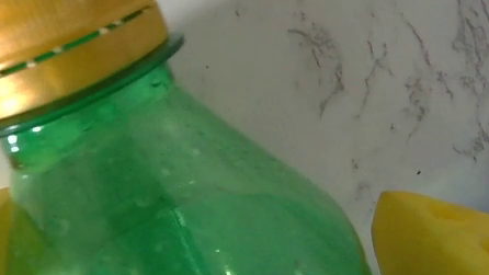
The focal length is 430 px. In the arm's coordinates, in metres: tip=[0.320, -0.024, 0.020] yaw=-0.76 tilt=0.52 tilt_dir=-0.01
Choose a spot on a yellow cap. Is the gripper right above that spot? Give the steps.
Yellow cap: at (24, 26)
Where the gripper would land: (204, 210)
Offset right in the image: about -0.034 m
Offset up in the image: about 0.042 m
Image right, in the arm's axes = (cos(yaw), sin(yaw)) = (cos(-0.76), sin(-0.76)) = (0.725, -0.689)
Image up, in the arm's axes = (-sin(yaw), cos(yaw)) = (0.689, 0.725)
Move = offset right * image right + offset up * image up = -0.034 * (0.725, -0.689) + 0.042 * (0.689, 0.725) = (0.004, 0.054) m
Goal = tip + move = (0.320, -0.024) + (0.004, 0.054) = (0.324, 0.030) m
Length of the move = sqrt(0.004^2 + 0.054^2) = 0.054 m
Lined up (within 0.02 m)? 0.054 >= 0.02, so no
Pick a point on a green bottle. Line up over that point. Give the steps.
Green bottle: at (161, 229)
Where the gripper would land: (204, 210)
Offset right in the image: about -0.015 m
Offset up in the image: about 0.009 m, ignoring height (the point only appears below the landing spot because of the viewpoint)
Image right, in the arm's axes = (cos(yaw), sin(yaw)) = (cos(-0.76), sin(-0.76)) = (0.725, -0.689)
Image up, in the arm's axes = (-sin(yaw), cos(yaw)) = (0.689, 0.725)
Move = offset right * image right + offset up * image up = -0.015 * (0.725, -0.689) + 0.009 * (0.689, 0.725) = (-0.005, 0.017) m
Goal = tip + move = (0.320, -0.024) + (-0.005, 0.017) = (0.315, -0.007) m
Length of the move = sqrt((-0.005)^2 + 0.017^2) = 0.018 m
Lined up to begin with (within 0.02 m)? 0.018 < 0.02, so yes
